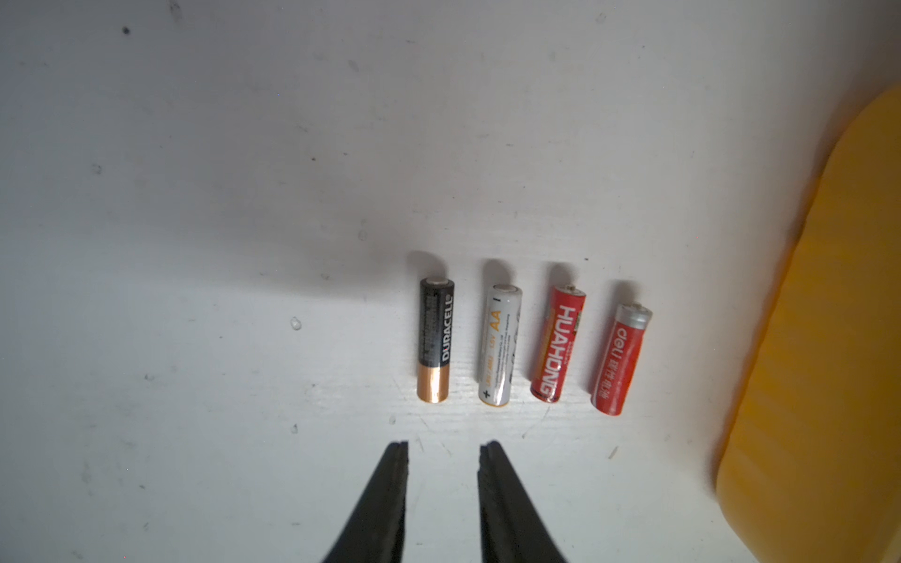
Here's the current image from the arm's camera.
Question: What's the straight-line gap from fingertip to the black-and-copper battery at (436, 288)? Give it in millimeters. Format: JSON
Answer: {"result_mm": 53}

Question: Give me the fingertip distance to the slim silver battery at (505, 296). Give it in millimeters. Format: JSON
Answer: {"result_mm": 56}

